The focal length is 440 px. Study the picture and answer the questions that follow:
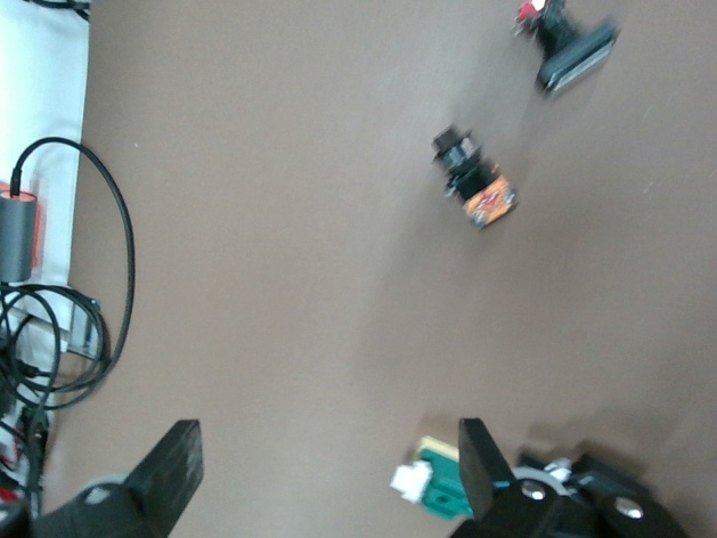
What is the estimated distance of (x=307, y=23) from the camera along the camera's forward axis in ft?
1.17

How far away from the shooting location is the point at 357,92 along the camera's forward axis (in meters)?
0.36

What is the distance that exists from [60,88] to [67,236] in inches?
5.85

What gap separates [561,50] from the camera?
297 mm

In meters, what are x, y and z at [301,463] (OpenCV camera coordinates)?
(-0.061, 0.209, 0.470)

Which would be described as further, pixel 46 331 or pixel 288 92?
pixel 46 331

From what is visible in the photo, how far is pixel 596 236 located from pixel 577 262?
0.082 ft

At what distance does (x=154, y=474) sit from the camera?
0.379 ft

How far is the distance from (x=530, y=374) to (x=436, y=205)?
170 mm

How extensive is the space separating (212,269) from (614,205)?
1.177 feet

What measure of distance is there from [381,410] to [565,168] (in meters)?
0.27

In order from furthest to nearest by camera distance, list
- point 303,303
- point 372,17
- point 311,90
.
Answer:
point 303,303 > point 311,90 > point 372,17

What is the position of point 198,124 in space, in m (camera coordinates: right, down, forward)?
(-0.145, -0.131, 0.400)

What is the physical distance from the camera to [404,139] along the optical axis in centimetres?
36.1

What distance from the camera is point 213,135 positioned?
399mm

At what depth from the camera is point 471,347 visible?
39.2 centimetres

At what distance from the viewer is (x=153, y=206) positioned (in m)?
0.43

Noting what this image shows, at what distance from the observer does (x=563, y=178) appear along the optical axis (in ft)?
1.11

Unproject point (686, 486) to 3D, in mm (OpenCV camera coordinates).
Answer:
(286, 189, 378)

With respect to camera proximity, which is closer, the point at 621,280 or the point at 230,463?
the point at 621,280

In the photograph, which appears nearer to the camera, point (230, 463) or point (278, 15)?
point (278, 15)

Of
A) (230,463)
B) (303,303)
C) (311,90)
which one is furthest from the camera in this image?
(230,463)

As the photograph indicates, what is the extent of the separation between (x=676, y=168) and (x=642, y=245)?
0.198 ft
